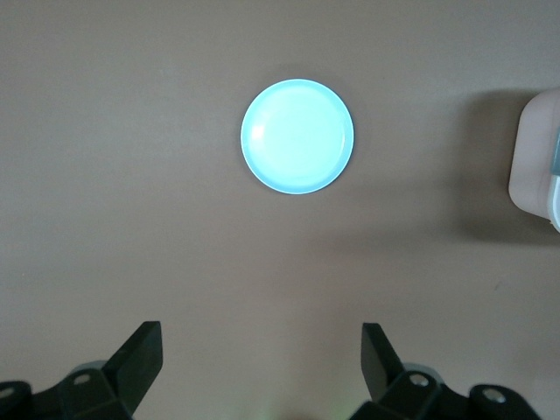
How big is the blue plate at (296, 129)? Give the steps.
Physical size ≈ 18.5 cm
Opposite edges: (297, 80), (297, 193)
Size in pixels = 193 − 80 = 113 px
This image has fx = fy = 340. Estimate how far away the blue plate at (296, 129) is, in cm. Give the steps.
Depth = focal length × physical size ÷ size in pixels = 340 × 18.5 ÷ 113 = 55.7 cm
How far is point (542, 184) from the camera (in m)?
0.462
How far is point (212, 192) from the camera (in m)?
0.601
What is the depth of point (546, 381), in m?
0.636
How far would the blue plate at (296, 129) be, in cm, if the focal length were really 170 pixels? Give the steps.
Depth = focal length × physical size ÷ size in pixels = 170 × 18.5 ÷ 113 = 27.8 cm
